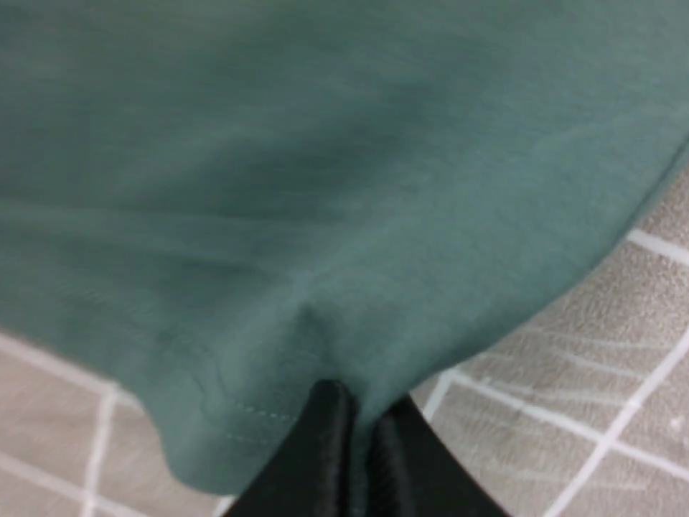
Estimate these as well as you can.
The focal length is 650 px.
<question>For this image, determine the depth of the surface at (x=535, y=187).
A. 5 in B. 9 in</question>
<answer>A. 5 in</answer>
<question>Is the surface at (x=281, y=293) nearer than 2 in to the camera or not?
A. Yes B. No</question>
<answer>B. No</answer>
<question>Depth reading at the surface at (x=534, y=434)?
A. 6 in B. 4 in</question>
<answer>A. 6 in</answer>
<question>Find the distance between the surface at (x=450, y=79) and the camera.
A. 6 in B. 9 in C. 5 in</question>
<answer>C. 5 in</answer>
<question>Camera distance of the surface at (x=517, y=446)?
A. 6 in B. 11 in</question>
<answer>A. 6 in</answer>
<question>How far are the surface at (x=535, y=187) and the surface at (x=450, y=79) from each other in inches?</question>
<answer>1 in</answer>
